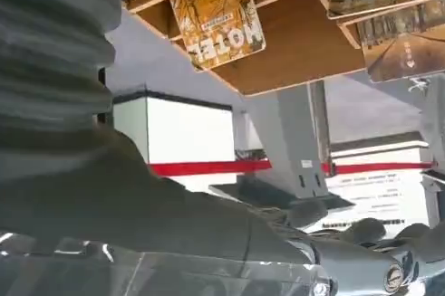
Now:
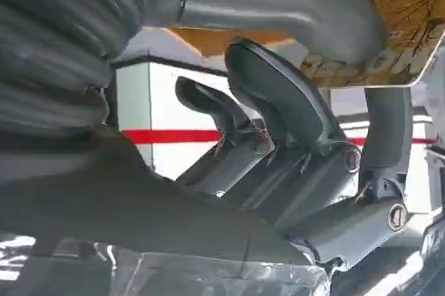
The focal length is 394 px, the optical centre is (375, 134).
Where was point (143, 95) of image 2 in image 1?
[141, 128]
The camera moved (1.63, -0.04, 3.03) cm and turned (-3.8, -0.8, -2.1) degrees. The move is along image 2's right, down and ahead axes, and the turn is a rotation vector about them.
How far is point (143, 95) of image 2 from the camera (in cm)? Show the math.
Same point in image 1: (141, 128)
Lens distortion: small
With the camera's turn undone = (141, 128) rotated by (3.8, 0.8, 2.1) degrees = (148, 94)
Parallax in x = 148 - 143 = 5 px, too small to triangulate
Estimated depth: about 297.2 cm
